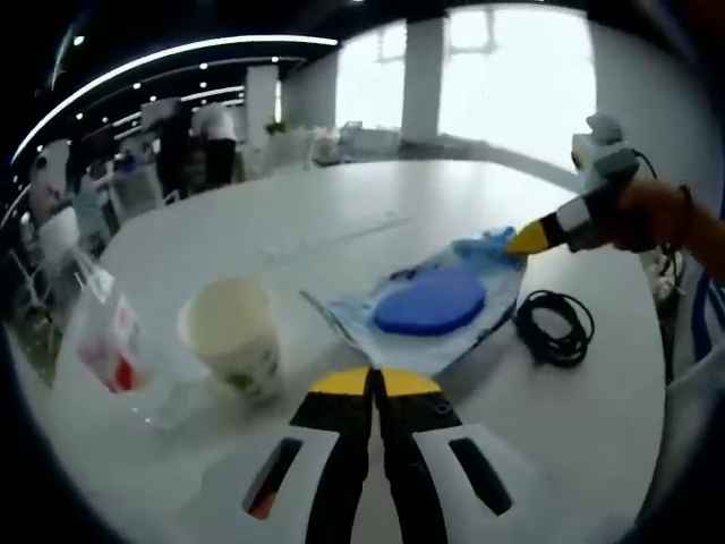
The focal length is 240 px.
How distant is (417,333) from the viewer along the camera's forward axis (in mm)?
162

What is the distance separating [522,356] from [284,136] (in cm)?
211.1

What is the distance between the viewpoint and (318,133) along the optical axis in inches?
109.86

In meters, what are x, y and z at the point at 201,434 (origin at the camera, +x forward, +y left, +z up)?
(0.113, 0.132, -0.129)

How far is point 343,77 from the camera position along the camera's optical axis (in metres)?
3.227

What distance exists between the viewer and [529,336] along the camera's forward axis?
7.96 inches

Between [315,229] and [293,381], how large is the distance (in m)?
0.290

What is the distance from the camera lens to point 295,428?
0.063 m

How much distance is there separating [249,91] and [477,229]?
18.213 feet

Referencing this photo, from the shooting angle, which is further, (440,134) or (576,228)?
(440,134)

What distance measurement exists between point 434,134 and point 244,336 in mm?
2922

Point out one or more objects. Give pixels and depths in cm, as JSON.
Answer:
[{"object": "solid royal-blue disc", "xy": [429, 302], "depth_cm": 18.3}]

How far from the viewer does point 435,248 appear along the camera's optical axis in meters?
0.369

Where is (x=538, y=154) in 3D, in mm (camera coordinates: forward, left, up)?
(1619, -1509, 1013)

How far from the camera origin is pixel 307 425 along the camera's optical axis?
66 millimetres

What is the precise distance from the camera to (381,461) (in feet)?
0.395

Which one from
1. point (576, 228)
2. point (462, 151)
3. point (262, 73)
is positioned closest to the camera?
point (576, 228)

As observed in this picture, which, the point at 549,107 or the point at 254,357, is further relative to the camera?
the point at 549,107
